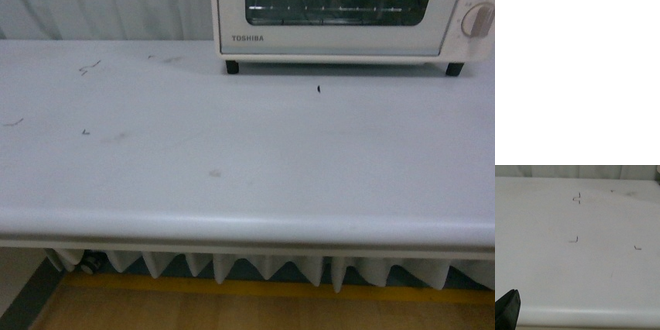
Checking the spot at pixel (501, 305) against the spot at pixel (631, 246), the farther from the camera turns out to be the spot at pixel (631, 246).
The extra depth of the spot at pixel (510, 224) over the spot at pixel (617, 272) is 0.126 metres.
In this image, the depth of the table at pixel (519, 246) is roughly 0.375 metres.
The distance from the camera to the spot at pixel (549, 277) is 0.310 metres.
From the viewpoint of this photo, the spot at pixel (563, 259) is 0.345 metres away.
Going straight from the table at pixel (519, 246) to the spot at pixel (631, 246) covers 0.189 metres.
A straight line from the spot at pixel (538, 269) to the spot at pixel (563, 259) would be 0.043 metres long.
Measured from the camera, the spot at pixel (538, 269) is 0.325 metres away.
